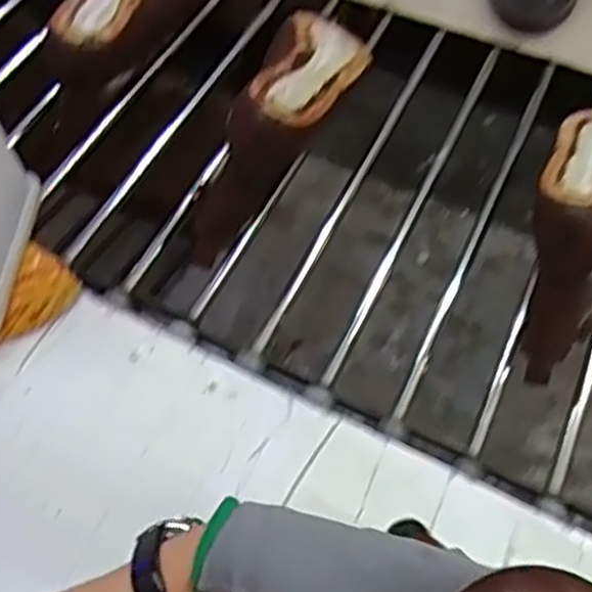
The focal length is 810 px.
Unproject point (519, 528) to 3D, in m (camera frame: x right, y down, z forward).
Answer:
(0.139, 0.144, 0.500)

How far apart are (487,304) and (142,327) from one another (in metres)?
0.400

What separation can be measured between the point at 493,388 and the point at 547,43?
0.417m

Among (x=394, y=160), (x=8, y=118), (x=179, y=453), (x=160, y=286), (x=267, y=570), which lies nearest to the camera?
(x=267, y=570)

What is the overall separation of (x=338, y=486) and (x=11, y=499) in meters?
0.204

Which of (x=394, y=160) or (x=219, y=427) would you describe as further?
(x=394, y=160)

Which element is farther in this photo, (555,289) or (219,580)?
(555,289)

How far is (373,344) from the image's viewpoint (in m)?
0.807

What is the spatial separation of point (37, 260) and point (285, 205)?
37.8 centimetres

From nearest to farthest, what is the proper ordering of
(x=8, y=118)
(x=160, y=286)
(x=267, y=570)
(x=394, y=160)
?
(x=267, y=570)
(x=160, y=286)
(x=8, y=118)
(x=394, y=160)

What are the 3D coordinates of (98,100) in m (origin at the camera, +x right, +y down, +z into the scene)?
(-0.183, -0.182, 0.756)

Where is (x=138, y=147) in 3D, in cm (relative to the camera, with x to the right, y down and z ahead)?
(-14.1, -13.3, 73.0)

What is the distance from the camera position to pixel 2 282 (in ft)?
1.831

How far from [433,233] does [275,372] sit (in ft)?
1.180

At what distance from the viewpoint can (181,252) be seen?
0.658 meters

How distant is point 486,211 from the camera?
69.4cm

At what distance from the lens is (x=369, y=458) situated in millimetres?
528

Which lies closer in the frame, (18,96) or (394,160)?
(18,96)

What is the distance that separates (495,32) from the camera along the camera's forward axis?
33.11 inches

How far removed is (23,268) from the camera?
22.99 inches

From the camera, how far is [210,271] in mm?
650

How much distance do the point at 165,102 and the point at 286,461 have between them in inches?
15.24

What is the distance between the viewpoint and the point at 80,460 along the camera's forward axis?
528 mm
